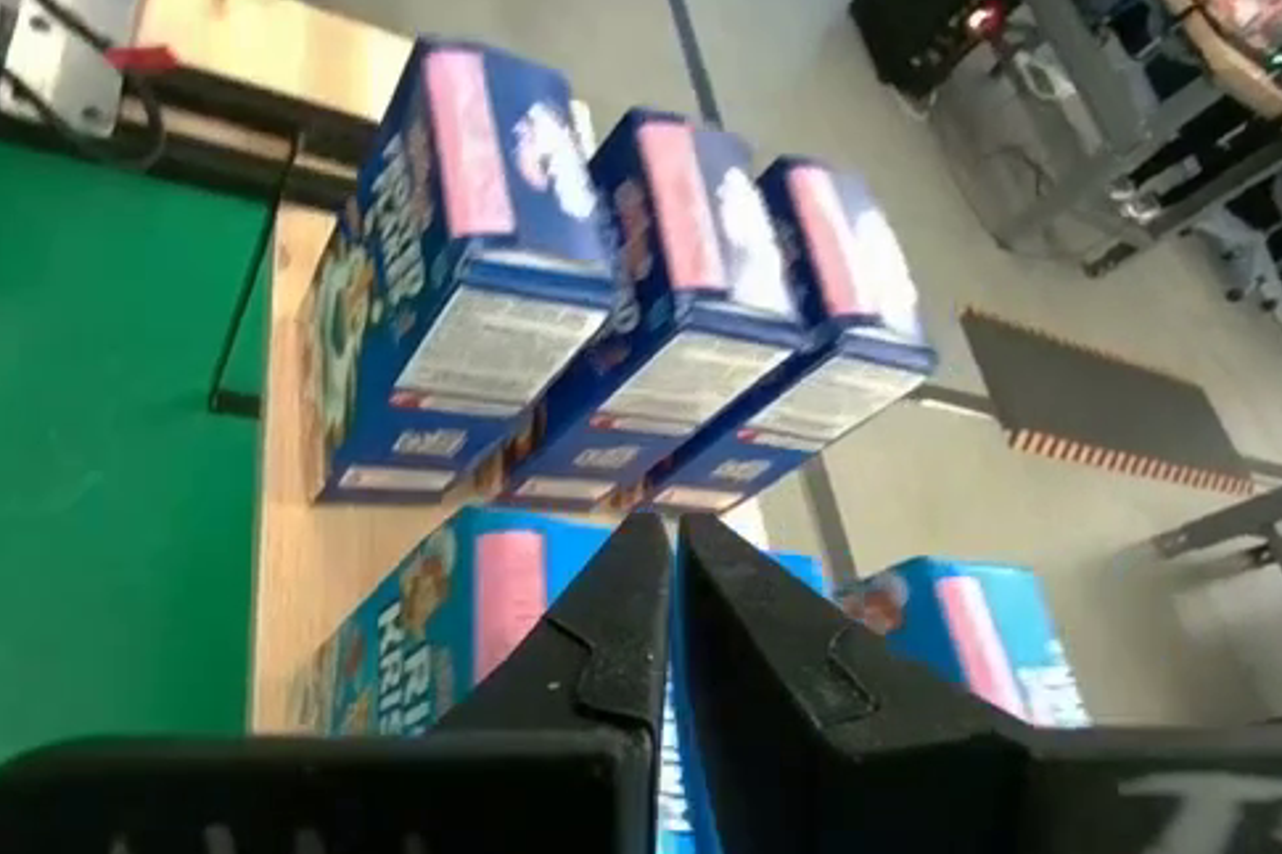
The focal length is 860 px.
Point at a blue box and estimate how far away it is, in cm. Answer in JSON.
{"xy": [707, 326], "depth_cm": 20.9}
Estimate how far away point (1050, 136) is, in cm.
309.6
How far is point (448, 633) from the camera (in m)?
0.145
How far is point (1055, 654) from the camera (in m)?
0.205
